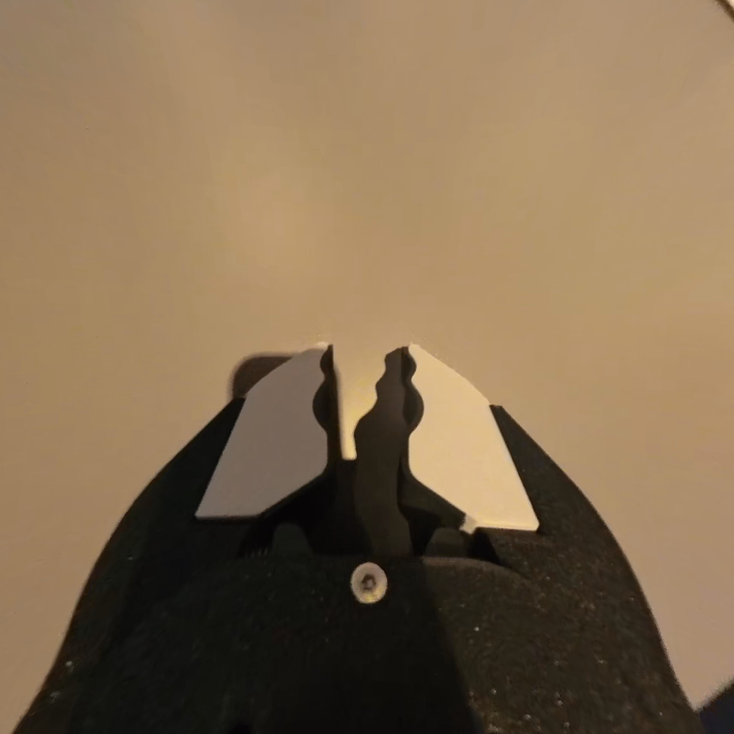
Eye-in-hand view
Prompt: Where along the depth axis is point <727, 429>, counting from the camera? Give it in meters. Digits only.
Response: 0.16

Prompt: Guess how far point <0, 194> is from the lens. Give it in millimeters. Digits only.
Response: 151

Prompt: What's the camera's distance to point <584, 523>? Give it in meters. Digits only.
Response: 0.06

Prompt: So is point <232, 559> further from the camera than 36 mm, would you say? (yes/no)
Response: Yes

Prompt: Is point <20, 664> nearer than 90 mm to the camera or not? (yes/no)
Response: No

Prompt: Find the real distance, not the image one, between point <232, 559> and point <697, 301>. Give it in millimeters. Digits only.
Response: 246

